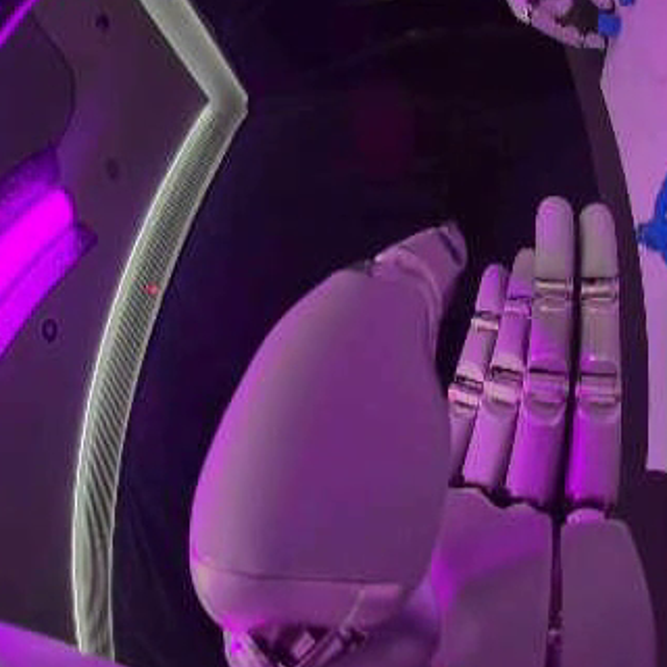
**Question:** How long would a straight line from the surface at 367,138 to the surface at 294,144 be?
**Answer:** Estimated: 35.9 cm.

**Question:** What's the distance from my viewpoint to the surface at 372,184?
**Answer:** Somewhere near 82.0 cm.

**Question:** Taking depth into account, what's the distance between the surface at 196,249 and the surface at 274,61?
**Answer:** About 91.0 cm, straight-line.

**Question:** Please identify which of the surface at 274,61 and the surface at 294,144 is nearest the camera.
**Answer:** The surface at 294,144, I think.

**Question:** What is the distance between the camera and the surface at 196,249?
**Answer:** 119.5 cm, roughly.

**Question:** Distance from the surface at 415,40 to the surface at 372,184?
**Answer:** About 68.6 cm.

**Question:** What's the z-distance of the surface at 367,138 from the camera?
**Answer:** 88.9 cm.

